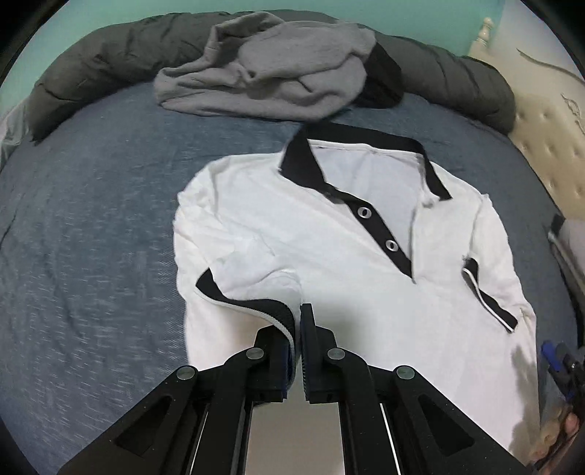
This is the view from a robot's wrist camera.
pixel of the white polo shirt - (329, 234)
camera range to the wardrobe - No wardrobe visible.
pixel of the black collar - (300, 161)
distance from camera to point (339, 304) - 16 centimetres.
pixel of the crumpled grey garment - (278, 73)
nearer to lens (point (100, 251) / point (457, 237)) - Point (100, 251).
